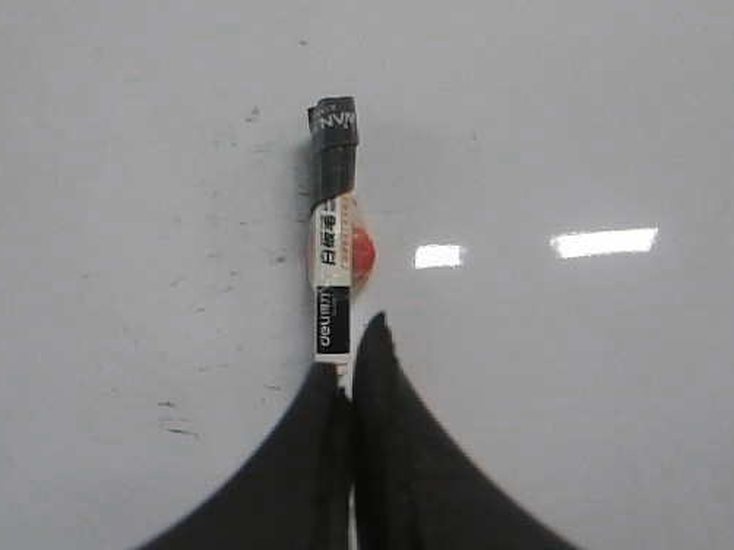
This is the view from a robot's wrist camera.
Question: Which of these is closer to the viewer: the spot at (62, 243) or the spot at (364, 435)? Answer in a sentence.
Answer: The spot at (364, 435) is nearer.

Question: From this vantage point, how far off is the spot at (203, 123)? Tell me briefly.
Answer: Roughly 34.1 centimetres from the viewpoint.

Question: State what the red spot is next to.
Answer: The red spot is next to the marker, just to the right of its white label.

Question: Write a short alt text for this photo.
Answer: Dark gripper fingers at the lower end of a tape-wrapped deli marker against a smudged white surface.

Question: What distance separates the marker at (335, 245) from the camera? Tell me briefly.
Answer: Depth: 29.4 centimetres.

Question: How far into the scene is the board at (620, 76), counting from the camera? Tell me briefly.
Answer: Roughly 33.6 centimetres.

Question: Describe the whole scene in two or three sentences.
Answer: A whiteboard marker with a white and black label and dark tape wrapped around one end is seen against a glossy white surface with scattered dark smudges. A rounded, clear item with a red spot sits behind the marker, and bright light reflections show on the right. Dark gripper fingers reach in from the bottom of the view.

